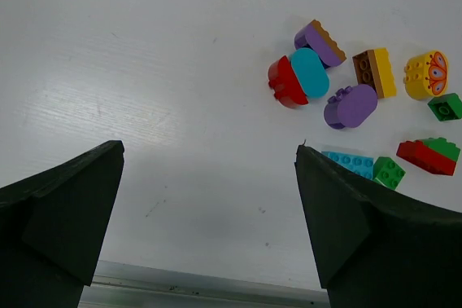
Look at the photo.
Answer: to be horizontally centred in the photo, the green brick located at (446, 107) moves left.
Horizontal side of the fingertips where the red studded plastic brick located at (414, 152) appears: right
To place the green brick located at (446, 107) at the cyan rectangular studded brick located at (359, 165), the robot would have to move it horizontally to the left in the image.
